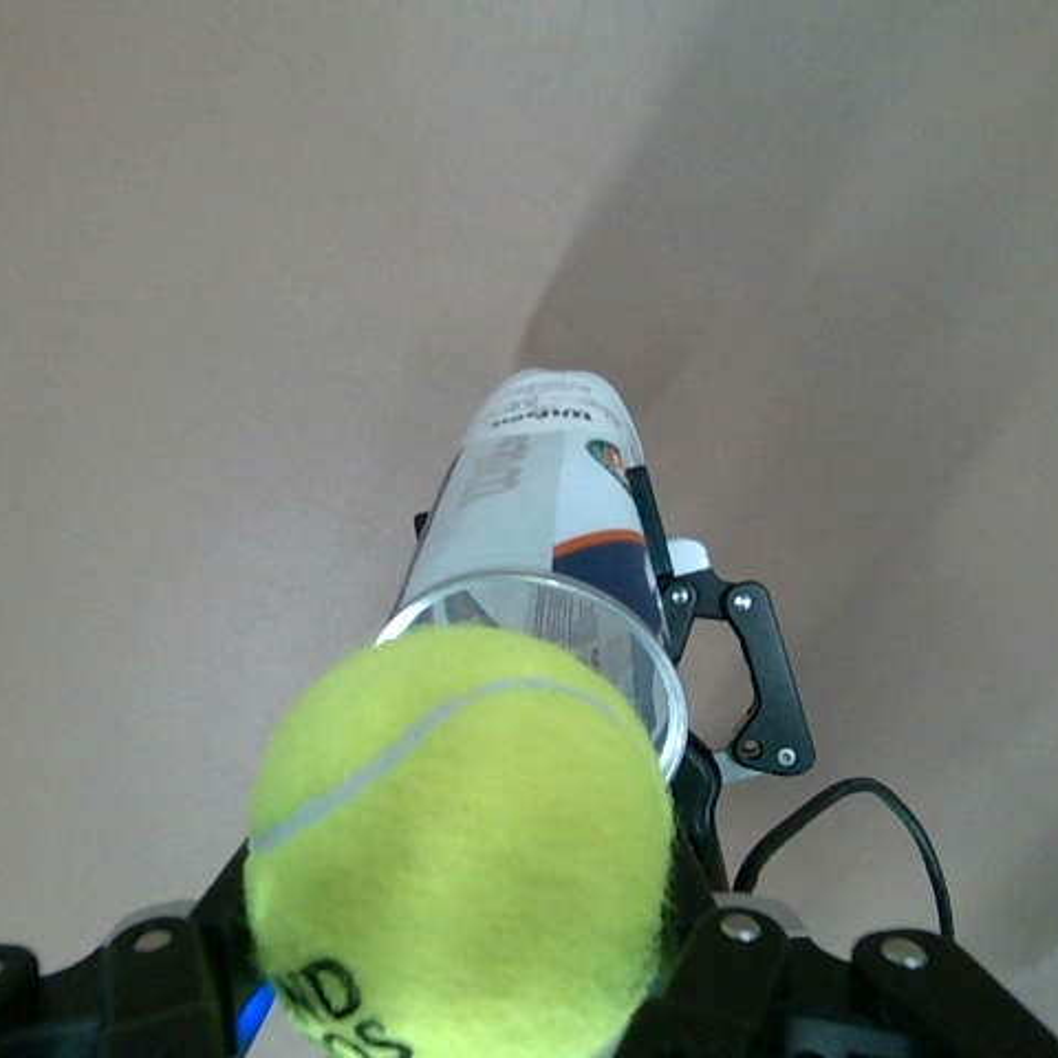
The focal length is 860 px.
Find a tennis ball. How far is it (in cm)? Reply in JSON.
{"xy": [459, 860], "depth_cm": 10.1}
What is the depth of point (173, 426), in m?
0.424
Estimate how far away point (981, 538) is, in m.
0.433
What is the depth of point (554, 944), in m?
0.102
